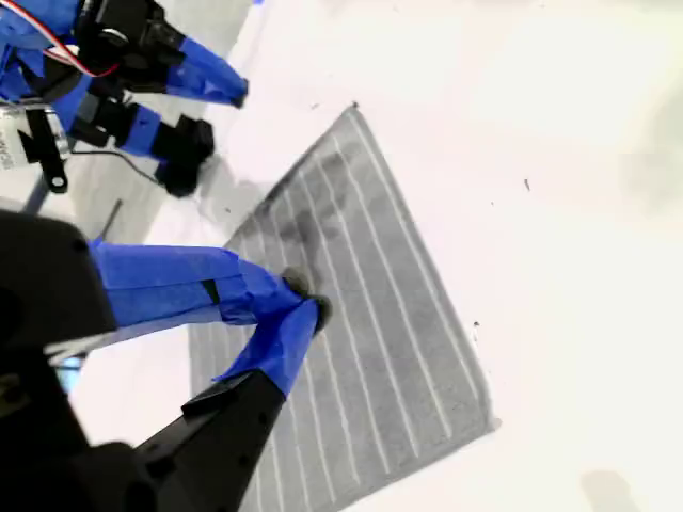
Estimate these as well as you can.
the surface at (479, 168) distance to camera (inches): 10.7
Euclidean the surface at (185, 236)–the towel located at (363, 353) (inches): 11.7
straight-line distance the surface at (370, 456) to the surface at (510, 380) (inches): 3.9
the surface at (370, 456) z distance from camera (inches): 11.1
